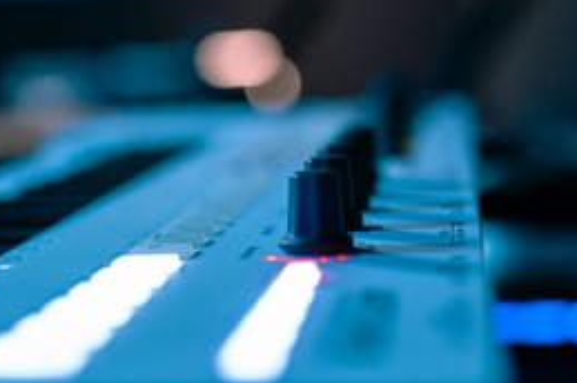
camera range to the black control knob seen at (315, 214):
39 cm
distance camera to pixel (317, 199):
39 cm
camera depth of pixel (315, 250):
39 cm
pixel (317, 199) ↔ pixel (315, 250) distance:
1 cm
